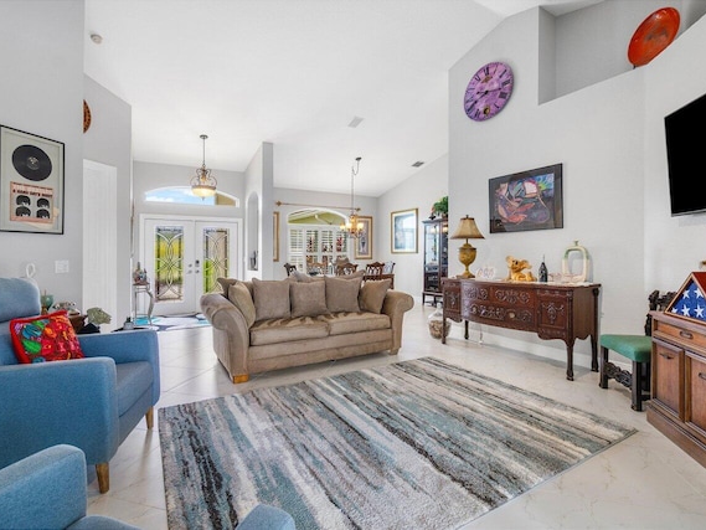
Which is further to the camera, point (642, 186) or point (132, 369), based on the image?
point (642, 186)

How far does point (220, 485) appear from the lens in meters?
1.71

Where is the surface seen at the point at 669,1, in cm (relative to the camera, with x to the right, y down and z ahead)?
(291, -242, 329)

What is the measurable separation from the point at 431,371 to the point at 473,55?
4059 mm

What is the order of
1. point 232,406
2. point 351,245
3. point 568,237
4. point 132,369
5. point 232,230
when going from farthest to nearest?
point 351,245 > point 232,230 > point 568,237 > point 232,406 > point 132,369

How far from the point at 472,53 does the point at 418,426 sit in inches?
182

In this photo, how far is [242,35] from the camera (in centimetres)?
374

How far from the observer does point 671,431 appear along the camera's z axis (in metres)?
2.18

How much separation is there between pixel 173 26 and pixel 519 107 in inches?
151

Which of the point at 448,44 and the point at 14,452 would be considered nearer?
the point at 14,452

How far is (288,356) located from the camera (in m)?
3.34

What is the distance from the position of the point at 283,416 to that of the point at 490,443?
135cm

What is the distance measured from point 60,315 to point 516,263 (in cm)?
396

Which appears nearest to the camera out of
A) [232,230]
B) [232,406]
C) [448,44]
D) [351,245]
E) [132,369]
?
[132,369]

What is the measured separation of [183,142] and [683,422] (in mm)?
6776

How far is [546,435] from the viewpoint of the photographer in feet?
7.32

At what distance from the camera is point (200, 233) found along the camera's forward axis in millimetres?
7013

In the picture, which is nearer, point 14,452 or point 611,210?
point 14,452

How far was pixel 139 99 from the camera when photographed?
14.9 feet

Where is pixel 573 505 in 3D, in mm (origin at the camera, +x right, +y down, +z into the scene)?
(1008, 1101, 1624)

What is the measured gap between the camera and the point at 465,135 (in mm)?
4735

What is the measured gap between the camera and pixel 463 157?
4.77 m

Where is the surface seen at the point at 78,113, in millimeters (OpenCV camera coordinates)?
(-2410, -1328, 3030)
